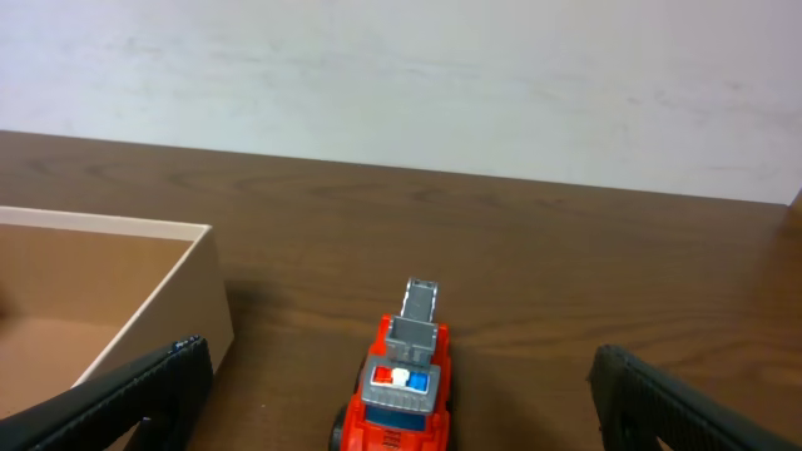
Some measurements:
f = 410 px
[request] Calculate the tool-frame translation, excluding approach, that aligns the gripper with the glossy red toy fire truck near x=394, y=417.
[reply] Left 0.2cm; down 10.8cm.
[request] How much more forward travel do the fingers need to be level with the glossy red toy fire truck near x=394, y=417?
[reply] Approximately 7.8cm.
